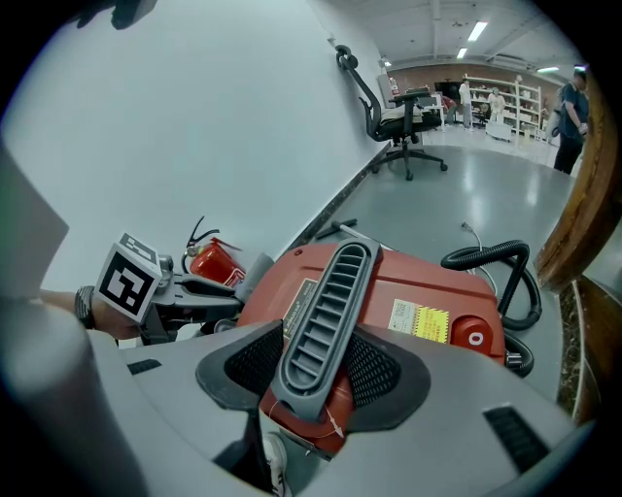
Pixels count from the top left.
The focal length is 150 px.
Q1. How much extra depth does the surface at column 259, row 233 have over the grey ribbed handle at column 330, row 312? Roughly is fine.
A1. 55 centimetres

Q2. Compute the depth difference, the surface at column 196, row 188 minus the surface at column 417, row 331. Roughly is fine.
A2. 32 centimetres

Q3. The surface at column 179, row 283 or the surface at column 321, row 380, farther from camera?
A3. the surface at column 179, row 283

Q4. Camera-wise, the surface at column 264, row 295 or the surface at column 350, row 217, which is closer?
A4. the surface at column 264, row 295

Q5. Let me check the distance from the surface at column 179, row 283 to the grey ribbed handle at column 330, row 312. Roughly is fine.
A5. 22 centimetres

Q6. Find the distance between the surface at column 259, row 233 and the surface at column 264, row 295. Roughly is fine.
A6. 54 centimetres

